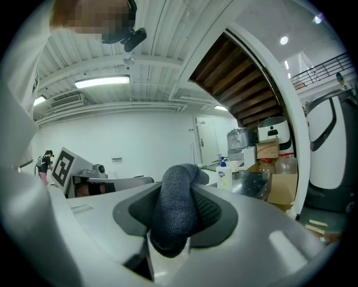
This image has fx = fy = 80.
The distance between the camera and the spot at (166, 125) comes out to 2.9 m.
The camera depth at the spot at (250, 97) is 1.5 m.
The spot at (178, 82) lies at roughly 1.7 m from the camera.
Seen from the camera, the spot at (132, 71) lies further off than the dark grey cloth near (175, 207) by about 1.4 m.
The direct distance between the spot at (166, 125) and the spot at (132, 71) works out to 1.9 m.
Along the camera's viewing axis, the spot at (219, 136) is 3.7 m out.
The spot at (121, 97) sits 2.2 m from the camera.
The vector from the spot at (121, 97) to the dark grey cloth near (175, 207) has a length of 3.1 m.
